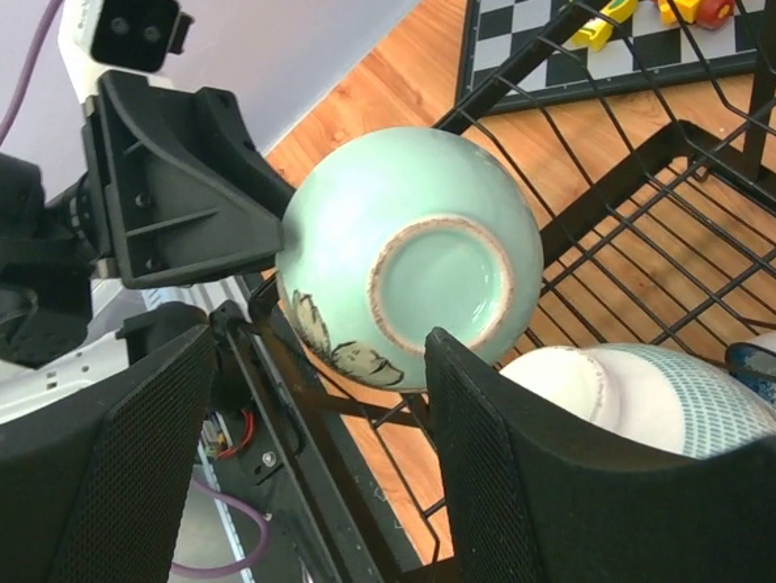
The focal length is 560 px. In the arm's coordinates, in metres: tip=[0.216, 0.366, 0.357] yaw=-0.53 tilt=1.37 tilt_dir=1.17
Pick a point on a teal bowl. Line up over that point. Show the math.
Teal bowl: at (408, 258)
Going straight down, the gripper lands at: (569, 471)
Offset right in the picture ~ 0.007 m, ignoring height (the point only appears left of the landing spot because of the viewpoint)
Offset up in the picture ~ 0.043 m
Picture right, in the arm's axes = (cos(yaw), sin(yaw)) = (cos(-0.53), sin(-0.53)) = (0.863, -0.506)
Picture up, in the arm's axes = (-sin(yaw), cos(yaw)) = (0.506, 0.863)
Move = offset right * picture right + offset up * picture up = 0.007 * (0.863, -0.506) + 0.043 * (0.506, 0.863) = (0.028, 0.034) m
Goal = tip + move = (0.216, 0.366) + (0.028, 0.034) = (0.244, 0.400) m
Distance to move = sqrt(0.028**2 + 0.034**2) = 0.044 m
Lined up already (within 0.02 m)? 0.044 >= 0.02, so no
